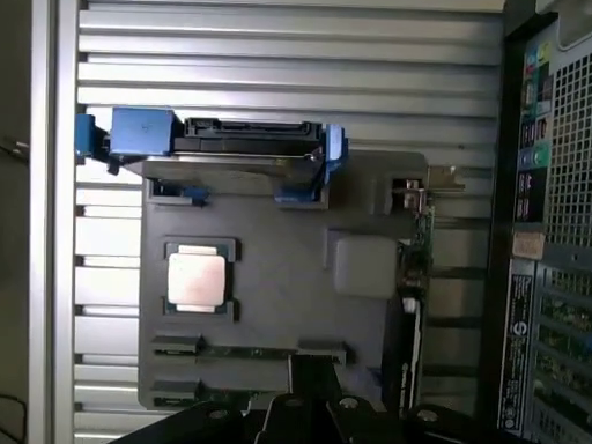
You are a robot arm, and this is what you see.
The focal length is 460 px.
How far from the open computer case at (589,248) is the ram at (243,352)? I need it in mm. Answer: 240
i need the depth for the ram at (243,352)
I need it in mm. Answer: 350
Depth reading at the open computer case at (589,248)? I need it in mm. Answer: 258
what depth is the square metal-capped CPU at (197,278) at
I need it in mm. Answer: 335
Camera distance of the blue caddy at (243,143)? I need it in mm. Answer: 201
